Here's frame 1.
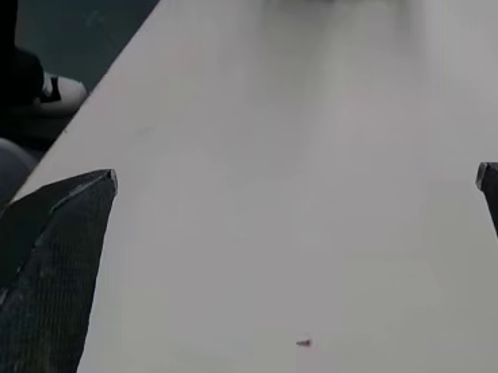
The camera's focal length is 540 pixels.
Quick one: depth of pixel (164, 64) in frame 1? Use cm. 35.2 cm
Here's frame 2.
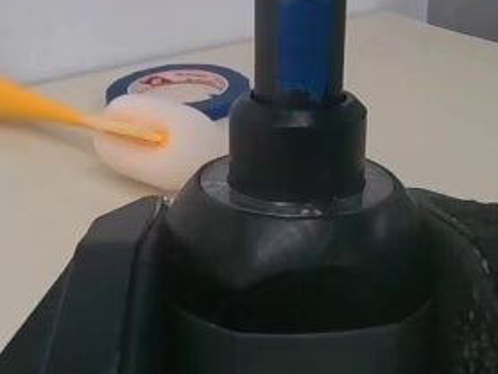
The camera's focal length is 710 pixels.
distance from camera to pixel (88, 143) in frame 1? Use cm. 30.4 cm
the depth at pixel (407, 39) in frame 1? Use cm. 40.7 cm
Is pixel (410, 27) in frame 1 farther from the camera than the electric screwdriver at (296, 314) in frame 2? yes
